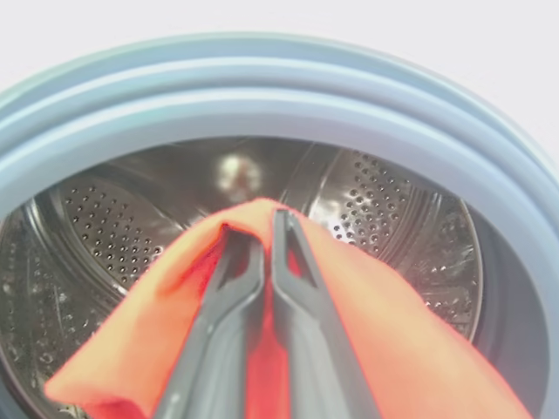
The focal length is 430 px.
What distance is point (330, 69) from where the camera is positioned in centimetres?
13.6

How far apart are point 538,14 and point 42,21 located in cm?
15.4

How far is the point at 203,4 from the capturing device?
0.127 m

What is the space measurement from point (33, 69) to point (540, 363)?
246 mm

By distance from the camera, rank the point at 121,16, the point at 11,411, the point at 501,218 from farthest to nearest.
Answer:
the point at 11,411 > the point at 501,218 > the point at 121,16

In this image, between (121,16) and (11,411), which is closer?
(121,16)

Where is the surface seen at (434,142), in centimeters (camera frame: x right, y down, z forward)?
(5.2, -2.3, 14.5)

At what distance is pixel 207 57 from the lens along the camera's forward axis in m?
0.134

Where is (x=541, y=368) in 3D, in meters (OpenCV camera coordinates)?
(0.125, 0.077, 0.205)

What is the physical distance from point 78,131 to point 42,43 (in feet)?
0.093

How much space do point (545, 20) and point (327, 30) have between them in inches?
2.76

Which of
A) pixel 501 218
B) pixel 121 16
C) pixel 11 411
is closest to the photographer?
pixel 121 16

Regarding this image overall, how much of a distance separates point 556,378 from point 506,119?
0.131 meters

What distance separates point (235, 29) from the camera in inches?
5.15

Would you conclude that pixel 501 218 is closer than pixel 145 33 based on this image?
No

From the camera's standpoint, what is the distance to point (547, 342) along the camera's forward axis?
0.194 metres

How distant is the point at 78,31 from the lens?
0.127m

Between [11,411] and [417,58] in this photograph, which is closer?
[417,58]

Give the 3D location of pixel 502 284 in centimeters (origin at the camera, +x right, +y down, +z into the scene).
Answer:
(11.5, 3.9, 22.3)

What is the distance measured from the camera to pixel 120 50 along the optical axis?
0.430 ft

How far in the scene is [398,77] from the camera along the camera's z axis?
14.0 cm

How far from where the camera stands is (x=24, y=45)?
128 millimetres
